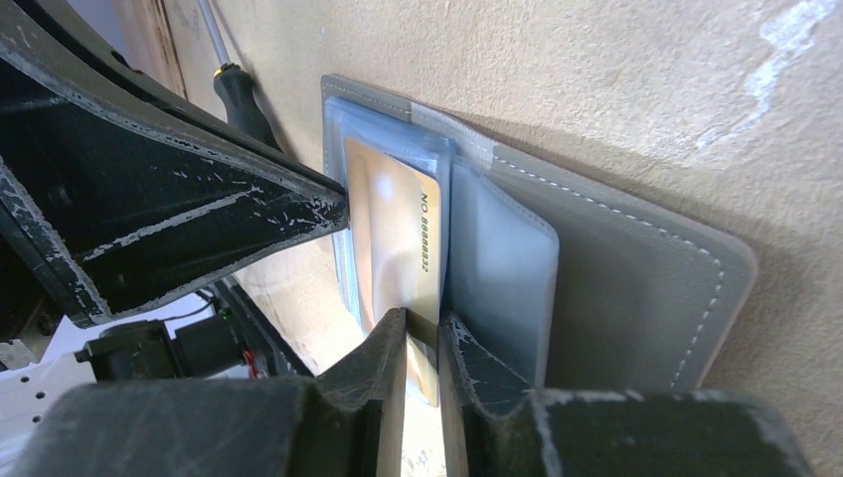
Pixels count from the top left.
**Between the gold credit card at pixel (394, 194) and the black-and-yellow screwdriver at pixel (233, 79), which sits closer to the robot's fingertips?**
The gold credit card.

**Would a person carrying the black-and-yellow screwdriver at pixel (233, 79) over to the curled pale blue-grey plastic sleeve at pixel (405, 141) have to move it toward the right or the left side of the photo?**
Right.

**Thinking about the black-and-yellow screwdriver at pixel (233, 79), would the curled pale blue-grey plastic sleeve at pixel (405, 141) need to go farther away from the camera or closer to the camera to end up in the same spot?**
Farther.

